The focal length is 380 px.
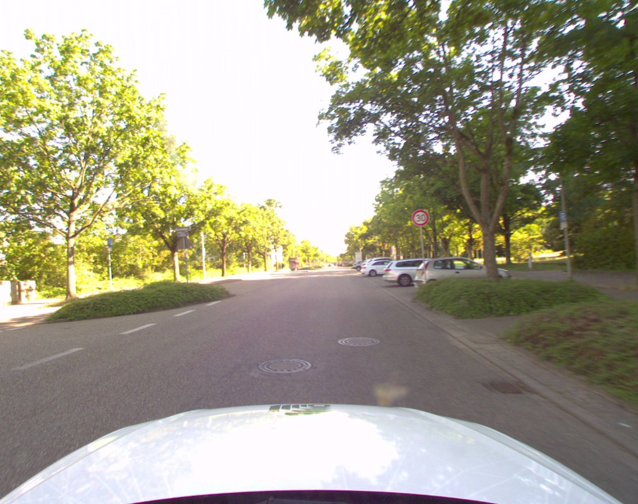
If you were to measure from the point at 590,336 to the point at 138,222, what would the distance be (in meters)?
26.7

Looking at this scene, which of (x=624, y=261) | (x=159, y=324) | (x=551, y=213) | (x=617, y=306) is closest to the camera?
(x=617, y=306)

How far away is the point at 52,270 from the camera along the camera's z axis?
19.7 metres

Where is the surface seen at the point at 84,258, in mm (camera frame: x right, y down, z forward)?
(-15719, 392, 24015)

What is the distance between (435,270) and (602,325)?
35.9 feet

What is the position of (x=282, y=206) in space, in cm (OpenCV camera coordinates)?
(-505, -599, 5026)

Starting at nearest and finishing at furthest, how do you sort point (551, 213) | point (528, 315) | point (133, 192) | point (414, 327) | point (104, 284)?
point (528, 315), point (414, 327), point (133, 192), point (104, 284), point (551, 213)

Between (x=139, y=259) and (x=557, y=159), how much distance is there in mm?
30980

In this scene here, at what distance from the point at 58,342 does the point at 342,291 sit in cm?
1303

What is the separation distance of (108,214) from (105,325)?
1356cm

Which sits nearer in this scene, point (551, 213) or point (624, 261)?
point (624, 261)

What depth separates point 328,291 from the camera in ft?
64.2

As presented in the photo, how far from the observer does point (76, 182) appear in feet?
63.6

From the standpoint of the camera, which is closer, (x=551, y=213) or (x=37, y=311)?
(x=37, y=311)

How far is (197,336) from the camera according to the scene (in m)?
8.22

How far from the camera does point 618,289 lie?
12.2 meters

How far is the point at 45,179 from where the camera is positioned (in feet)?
56.8

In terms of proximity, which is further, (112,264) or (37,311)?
(112,264)

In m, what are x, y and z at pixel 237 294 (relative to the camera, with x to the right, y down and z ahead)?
(-4.37, 2.22, 19.44)

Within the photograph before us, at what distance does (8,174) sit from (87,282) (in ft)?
30.2

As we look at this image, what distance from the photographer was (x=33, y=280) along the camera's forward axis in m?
18.3

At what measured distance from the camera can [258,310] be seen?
12247 millimetres

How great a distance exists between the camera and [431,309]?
11243 mm
